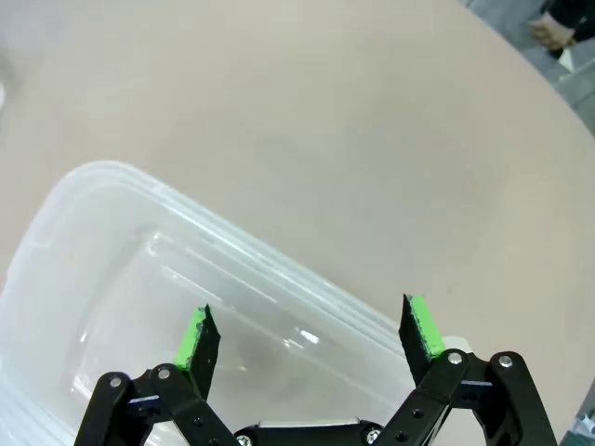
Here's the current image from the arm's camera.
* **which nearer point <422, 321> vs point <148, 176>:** Point <422, 321>
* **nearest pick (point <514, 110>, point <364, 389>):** Point <364, 389>
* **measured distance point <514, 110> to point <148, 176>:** 36 cm
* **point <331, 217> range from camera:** 25 cm
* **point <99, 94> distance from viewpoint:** 24 cm
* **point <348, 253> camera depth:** 25 cm
